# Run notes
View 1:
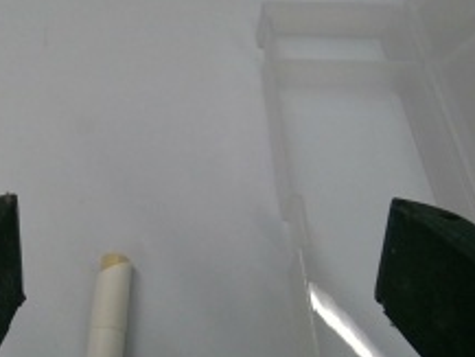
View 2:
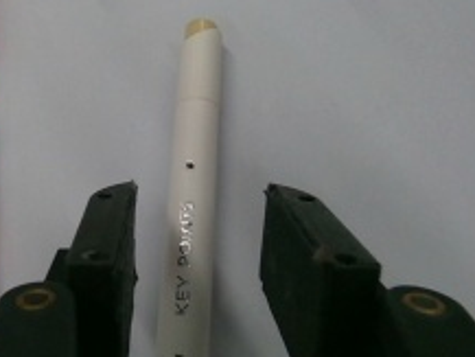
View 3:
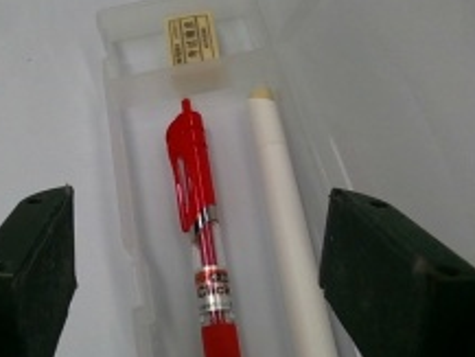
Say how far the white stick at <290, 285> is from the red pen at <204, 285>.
0.028 m

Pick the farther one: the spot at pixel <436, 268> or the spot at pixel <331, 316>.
the spot at pixel <331, 316>

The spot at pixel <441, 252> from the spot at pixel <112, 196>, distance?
0.137 m

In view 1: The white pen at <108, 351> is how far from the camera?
0.152 m

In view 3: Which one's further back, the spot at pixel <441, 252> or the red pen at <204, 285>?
the red pen at <204, 285>

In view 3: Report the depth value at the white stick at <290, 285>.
0.163 m

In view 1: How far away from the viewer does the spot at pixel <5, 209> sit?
0.083 m

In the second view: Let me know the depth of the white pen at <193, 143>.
0.128 m

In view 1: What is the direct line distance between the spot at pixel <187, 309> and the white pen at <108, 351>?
0.034 m

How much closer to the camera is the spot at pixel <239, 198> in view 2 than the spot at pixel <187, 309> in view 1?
0.040 m

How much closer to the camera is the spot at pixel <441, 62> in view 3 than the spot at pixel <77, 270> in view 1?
0.041 m

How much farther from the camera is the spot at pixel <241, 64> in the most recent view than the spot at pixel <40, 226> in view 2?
0.085 m

